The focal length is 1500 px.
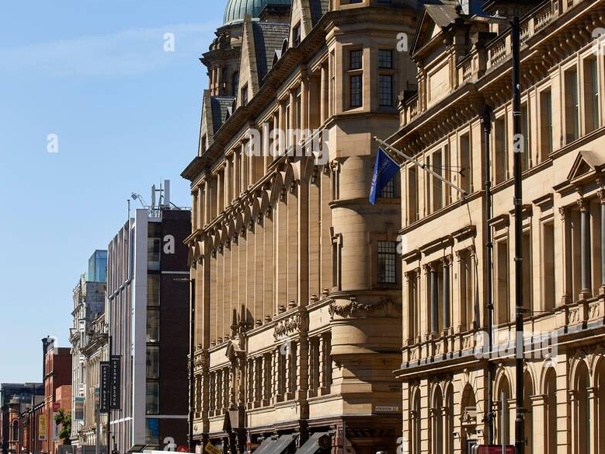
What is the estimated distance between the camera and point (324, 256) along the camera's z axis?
7259 cm

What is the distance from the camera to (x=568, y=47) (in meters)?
45.3

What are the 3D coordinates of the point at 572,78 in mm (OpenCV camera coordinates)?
(8287, -4536, 45909)

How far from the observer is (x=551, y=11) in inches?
1838

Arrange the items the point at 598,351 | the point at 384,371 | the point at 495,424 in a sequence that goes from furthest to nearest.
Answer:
the point at 384,371 → the point at 495,424 → the point at 598,351

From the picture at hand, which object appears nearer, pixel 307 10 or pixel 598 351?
pixel 598 351

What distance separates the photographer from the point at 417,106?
6106cm

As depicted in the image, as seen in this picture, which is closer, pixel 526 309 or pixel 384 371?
pixel 526 309

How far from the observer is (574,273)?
147 feet

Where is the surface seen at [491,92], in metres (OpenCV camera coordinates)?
(6.52, -4.61, 51.52)

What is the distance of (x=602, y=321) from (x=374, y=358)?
85.9 ft

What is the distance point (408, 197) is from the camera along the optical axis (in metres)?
62.4

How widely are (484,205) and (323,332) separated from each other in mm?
20905

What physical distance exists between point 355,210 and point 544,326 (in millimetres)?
22404

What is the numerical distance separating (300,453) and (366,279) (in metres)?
9.74

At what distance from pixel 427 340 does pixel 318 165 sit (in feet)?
56.2

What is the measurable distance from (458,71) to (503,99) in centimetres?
498

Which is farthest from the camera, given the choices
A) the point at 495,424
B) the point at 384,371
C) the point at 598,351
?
the point at 384,371

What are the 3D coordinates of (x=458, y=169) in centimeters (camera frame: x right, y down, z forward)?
(578, -214, 5549)

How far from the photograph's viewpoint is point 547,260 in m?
47.2

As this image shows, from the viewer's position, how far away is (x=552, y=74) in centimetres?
4683

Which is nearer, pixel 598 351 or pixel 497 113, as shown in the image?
pixel 598 351

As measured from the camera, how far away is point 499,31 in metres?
52.5
